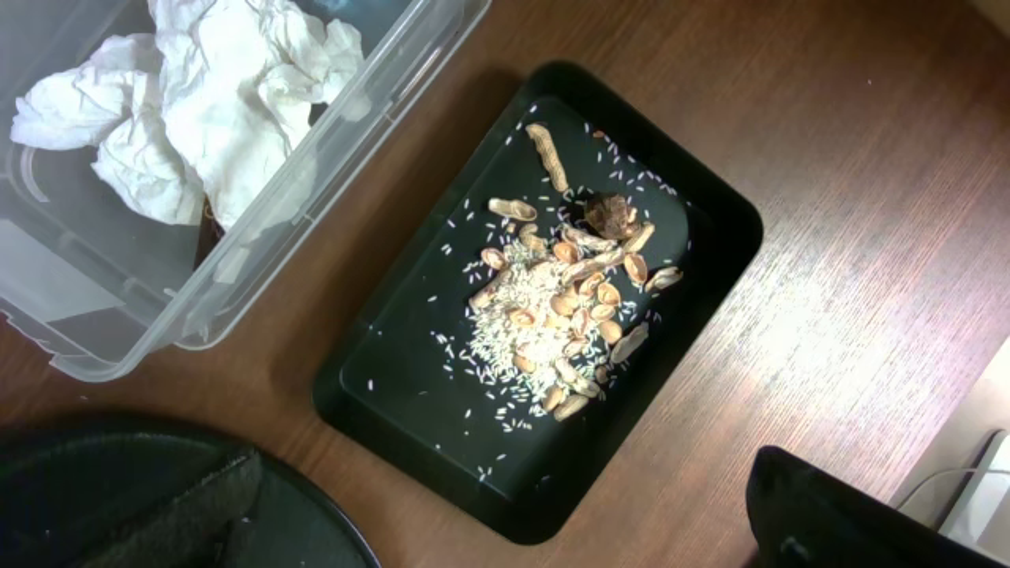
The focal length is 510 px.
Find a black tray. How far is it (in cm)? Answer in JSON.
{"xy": [395, 401], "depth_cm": 35.7}
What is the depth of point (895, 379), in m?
0.392
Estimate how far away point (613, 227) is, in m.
0.337
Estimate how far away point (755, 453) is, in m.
0.385
